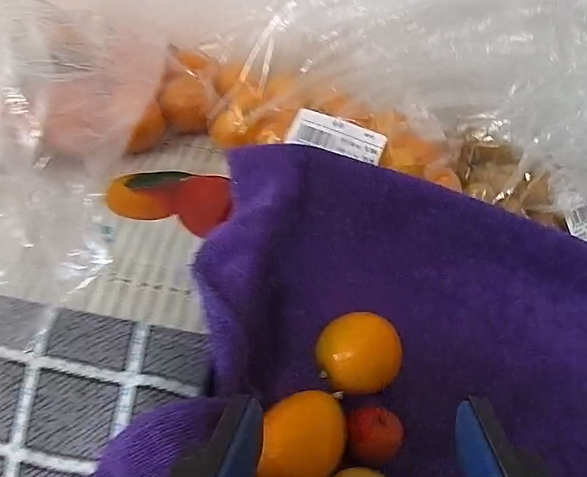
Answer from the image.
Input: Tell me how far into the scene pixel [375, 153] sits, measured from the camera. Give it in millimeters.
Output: 269mm
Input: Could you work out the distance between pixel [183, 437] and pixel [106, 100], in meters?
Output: 0.178m
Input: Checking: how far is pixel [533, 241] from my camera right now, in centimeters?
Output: 24.8cm
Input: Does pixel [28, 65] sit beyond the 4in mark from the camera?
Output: yes
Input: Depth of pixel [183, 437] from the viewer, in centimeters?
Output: 13.0cm
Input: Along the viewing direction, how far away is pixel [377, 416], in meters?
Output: 0.165m
